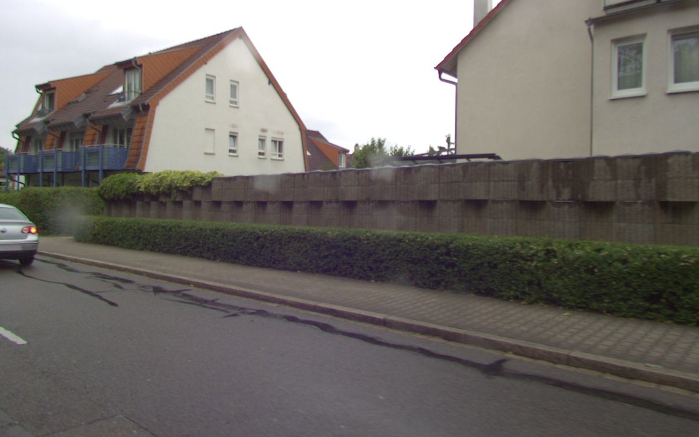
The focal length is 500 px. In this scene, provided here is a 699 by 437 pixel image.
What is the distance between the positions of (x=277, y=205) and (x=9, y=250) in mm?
5594

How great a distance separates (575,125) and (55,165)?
25.4 m

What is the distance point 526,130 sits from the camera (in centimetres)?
1424

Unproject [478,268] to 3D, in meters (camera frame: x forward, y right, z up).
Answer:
(7.79, 1.91, -0.72)

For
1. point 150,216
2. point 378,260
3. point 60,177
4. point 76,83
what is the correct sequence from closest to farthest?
point 378,260 → point 150,216 → point 60,177 → point 76,83

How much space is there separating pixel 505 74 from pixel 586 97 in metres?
2.22

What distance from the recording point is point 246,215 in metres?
12.6

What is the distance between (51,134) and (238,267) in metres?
24.9

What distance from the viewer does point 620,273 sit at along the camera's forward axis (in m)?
6.59

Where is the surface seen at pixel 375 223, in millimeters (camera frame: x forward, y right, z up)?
(10155, 515, -88)

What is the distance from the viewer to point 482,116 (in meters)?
14.9

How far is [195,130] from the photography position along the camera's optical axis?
2596 centimetres

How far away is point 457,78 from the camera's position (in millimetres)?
16839

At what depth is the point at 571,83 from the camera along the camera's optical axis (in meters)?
13.5

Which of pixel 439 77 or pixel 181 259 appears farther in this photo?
pixel 439 77

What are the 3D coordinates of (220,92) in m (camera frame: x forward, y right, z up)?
(27.26, -7.23, 6.83)

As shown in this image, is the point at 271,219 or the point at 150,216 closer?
the point at 271,219

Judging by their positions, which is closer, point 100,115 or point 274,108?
point 100,115

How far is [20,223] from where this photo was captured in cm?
969

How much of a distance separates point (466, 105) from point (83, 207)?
1583cm

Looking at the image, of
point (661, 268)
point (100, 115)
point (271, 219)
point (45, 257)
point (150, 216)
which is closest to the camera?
point (661, 268)

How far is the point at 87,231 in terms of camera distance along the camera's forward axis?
16.4m

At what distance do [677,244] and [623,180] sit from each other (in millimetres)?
1233
